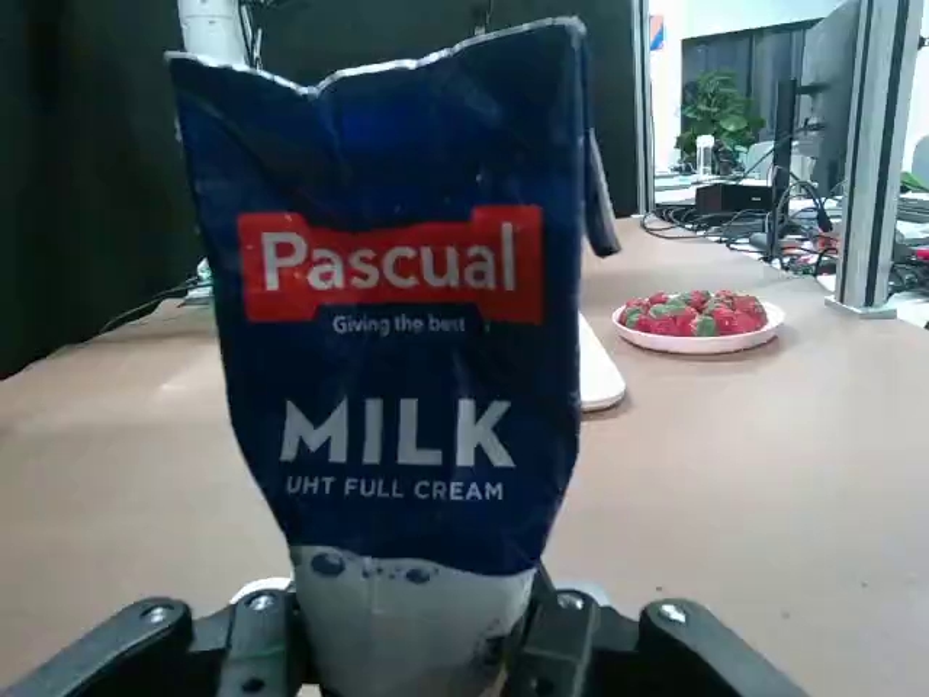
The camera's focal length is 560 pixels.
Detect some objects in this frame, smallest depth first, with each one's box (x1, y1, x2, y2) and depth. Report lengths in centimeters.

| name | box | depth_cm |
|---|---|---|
| white tray | [578, 314, 626, 412] | 50.7 |
| plate | [613, 301, 785, 354] | 56.8 |
| metal post | [827, 0, 923, 318] | 57.9 |
| red strawberry | [732, 311, 759, 334] | 58.7 |
| red strawberry | [710, 306, 737, 335] | 59.8 |
| red strawberry | [650, 315, 678, 337] | 61.0 |
| red strawberry | [672, 306, 700, 337] | 61.6 |
| red strawberry | [733, 295, 766, 327] | 62.7 |
| red strawberry | [621, 308, 653, 333] | 63.5 |
| red strawberry | [681, 290, 711, 312] | 67.5 |
| black box | [695, 183, 774, 215] | 131.8 |

